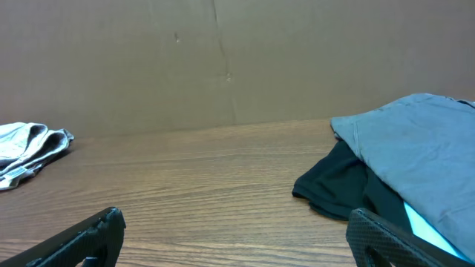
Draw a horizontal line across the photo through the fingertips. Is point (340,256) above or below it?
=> Point (340,256) appears below the fingertips in the photo.
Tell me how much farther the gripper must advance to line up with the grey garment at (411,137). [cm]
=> About 28.4 centimeters.
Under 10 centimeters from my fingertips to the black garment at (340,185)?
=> No.
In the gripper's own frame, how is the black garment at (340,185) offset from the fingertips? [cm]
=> Shift 15.0 centimeters right, 14.2 centimeters down and 21.2 centimeters forward.
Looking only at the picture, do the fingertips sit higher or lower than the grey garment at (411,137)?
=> In the picture, the fingertips appear lower than the grey garment at (411,137).
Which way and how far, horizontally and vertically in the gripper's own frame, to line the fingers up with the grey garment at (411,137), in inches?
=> In the gripper frame, pointing the fingers straight at the grey garment at (411,137) calls for a shift of 11.3 inches right and 3.9 inches down.
